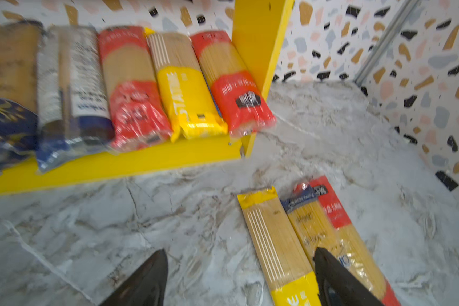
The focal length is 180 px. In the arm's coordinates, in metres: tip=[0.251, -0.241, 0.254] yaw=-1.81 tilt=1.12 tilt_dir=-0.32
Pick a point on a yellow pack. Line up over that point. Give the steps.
Yellow pack: pixel (278, 240)
Going straight down, the gripper lands at: (214, 290)
Offset right in the image ≈ 0.104 m
Offset up in the image ≈ 0.067 m
Image right, in the arm's axes = (cos(yaw), sin(yaw)) = (cos(-1.81), sin(-1.81)) = (-0.237, -0.972)
Image up, in the arm's axes = (-sin(yaw), cos(yaw)) = (0.972, -0.237)
Move = offset right × image right + offset up × image up = 0.104 × (-0.237, -0.972) + 0.067 × (0.972, -0.237) = (0.040, -0.117) m
Goal = tip + move = (0.251, -0.241) + (0.040, -0.117) = (0.291, -0.358) m
Distance to move = √(0.040² + (-0.117)²) = 0.124 m
Lined up already (within 0.02 m)? 0.124 ≥ 0.02, so no
